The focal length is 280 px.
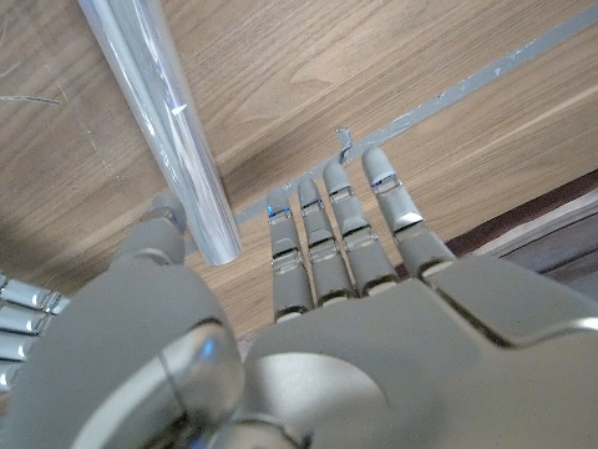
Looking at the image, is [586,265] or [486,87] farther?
[586,265]

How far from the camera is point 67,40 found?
0.192 m

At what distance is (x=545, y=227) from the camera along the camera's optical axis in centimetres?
44.8

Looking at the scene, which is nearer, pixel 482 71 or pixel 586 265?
pixel 482 71

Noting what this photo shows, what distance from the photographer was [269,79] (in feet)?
0.809

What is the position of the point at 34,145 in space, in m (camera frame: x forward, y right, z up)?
(0.228, -0.228, 0.062)

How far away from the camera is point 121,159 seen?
25.6cm

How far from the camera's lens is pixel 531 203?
482 mm

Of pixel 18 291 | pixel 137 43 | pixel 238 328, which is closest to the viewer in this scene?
pixel 137 43

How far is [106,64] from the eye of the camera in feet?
0.677

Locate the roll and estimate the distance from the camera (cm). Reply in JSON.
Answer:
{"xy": [173, 125], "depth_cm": 21.6}

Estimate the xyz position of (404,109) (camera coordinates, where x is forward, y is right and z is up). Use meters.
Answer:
(0.303, 0.111, 0.112)

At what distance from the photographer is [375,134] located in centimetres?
31.4

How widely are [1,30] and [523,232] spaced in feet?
2.072

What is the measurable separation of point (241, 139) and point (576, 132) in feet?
1.485

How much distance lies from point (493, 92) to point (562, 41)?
6.9 centimetres

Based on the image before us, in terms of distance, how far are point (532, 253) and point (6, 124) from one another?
62.5 centimetres

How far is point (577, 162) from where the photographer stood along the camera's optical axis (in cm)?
44.8
